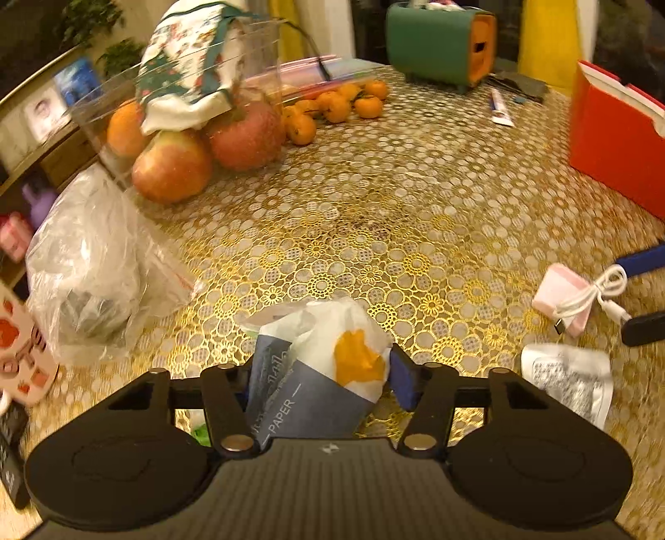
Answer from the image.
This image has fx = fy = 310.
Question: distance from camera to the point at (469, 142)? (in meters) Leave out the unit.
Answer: 0.309

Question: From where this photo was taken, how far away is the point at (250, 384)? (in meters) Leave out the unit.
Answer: 0.106

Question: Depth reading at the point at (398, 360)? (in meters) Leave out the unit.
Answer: 0.123

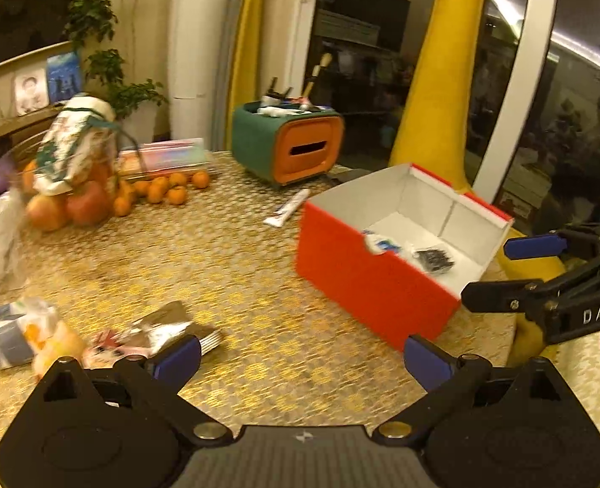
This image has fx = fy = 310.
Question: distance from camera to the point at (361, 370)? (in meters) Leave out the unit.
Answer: 0.321

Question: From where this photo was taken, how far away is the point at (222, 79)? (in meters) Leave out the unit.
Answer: 1.483

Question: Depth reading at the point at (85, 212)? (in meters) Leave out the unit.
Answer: 0.427

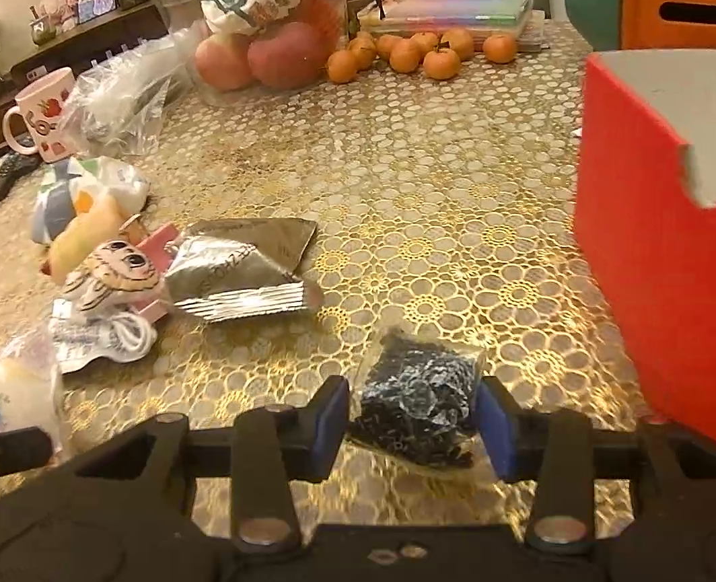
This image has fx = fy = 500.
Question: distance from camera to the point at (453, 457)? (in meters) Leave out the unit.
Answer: 0.136

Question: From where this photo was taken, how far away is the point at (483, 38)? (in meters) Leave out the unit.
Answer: 0.469

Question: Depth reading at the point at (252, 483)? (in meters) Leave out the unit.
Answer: 0.068

